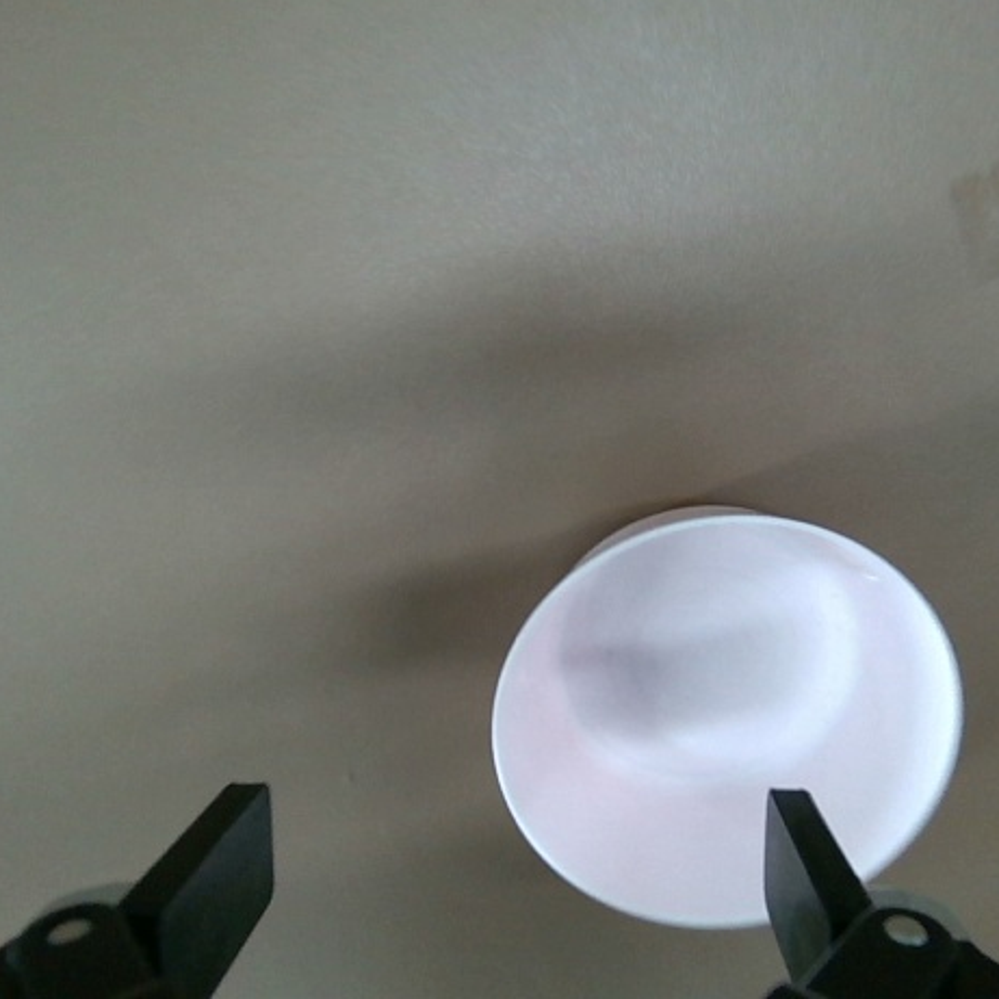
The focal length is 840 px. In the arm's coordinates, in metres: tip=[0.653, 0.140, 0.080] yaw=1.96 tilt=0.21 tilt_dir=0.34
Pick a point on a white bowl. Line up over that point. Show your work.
White bowl: at (729, 653)
Where the gripper would land: (541, 618)
Offset right in the image: about 0.055 m
Offset up in the image: about -0.015 m
Image right, in the arm's axes = (cos(yaw), sin(yaw)) = (cos(1.96), sin(1.96)) = (-0.379, 0.925)
Image up, in the arm's axes = (-sin(yaw), cos(yaw)) = (-0.925, -0.379)
Move = offset right * image right + offset up * image up = 0.055 * (-0.379, 0.925) + (-0.015) * (-0.925, -0.379) = (-0.007, 0.057) m
New position = tip + move = (0.653, 0.140) + (-0.007, 0.057) = (0.646, 0.197) m
Distance to move = sqrt((-0.007)^2 + 0.057^2) = 0.057 m
Lined up already (within 0.02 m)? 0.057 >= 0.02, so no
